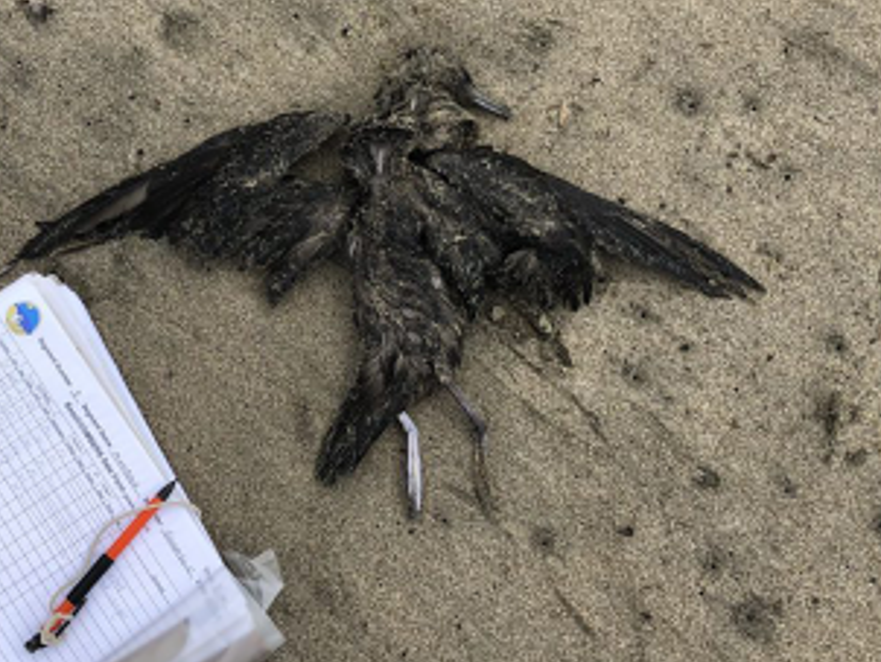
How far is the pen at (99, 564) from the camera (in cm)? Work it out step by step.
Edges: (164, 485), (32, 653)
True size across the view ≈ 13.3 cm
Size in the image = sqrt((164 - 32)^2 + (653 - 485)^2) = 214 px
Focal length ≈ 1090 px
Depth = focal length * true size / size in the image = 1090 * 13.3 / 214 = 67.7 cm
